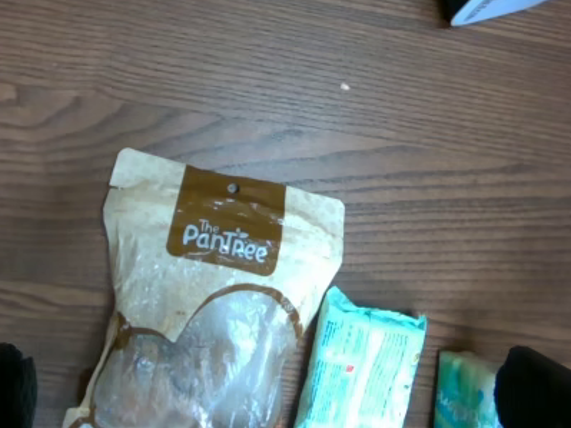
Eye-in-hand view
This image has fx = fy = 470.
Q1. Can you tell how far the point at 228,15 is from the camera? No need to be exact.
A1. Approximately 31 cm.

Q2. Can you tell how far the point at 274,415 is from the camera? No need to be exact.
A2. Approximately 30 cm.

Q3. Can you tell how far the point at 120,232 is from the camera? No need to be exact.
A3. Approximately 27 cm.

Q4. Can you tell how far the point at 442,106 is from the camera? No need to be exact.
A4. Approximately 35 cm.

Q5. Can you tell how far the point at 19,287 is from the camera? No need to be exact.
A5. Approximately 28 cm.

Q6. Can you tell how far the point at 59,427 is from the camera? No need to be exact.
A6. Approximately 29 cm.

